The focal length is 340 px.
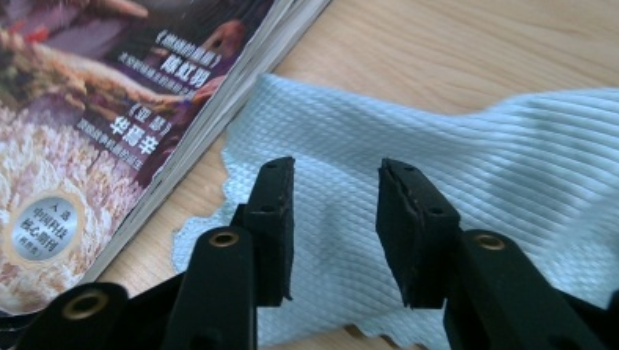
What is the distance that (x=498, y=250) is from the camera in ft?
0.226

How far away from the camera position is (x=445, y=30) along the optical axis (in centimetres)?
17.1

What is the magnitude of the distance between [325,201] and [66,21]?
5.97 inches

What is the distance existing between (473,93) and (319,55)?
75mm

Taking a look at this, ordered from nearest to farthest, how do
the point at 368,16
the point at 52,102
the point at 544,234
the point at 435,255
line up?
the point at 435,255 < the point at 544,234 < the point at 52,102 < the point at 368,16

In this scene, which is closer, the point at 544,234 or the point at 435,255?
the point at 435,255

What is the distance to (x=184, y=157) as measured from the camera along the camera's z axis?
0.465 feet

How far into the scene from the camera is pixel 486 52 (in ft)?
0.549

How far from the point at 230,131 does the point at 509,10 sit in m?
0.156

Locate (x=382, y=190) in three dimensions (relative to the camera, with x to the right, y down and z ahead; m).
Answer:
(0.022, 0.005, 0.103)

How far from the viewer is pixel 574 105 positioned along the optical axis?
5.02 inches

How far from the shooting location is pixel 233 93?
15.0cm

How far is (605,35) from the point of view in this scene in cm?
17.2

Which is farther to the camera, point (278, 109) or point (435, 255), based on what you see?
point (278, 109)

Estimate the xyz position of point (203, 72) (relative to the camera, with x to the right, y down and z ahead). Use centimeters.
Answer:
(-4.5, -4.3, 14.3)

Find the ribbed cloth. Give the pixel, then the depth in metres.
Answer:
(478, 145), 0.135 metres

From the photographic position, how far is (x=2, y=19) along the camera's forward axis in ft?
0.540

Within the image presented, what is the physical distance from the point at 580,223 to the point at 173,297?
14.3 centimetres
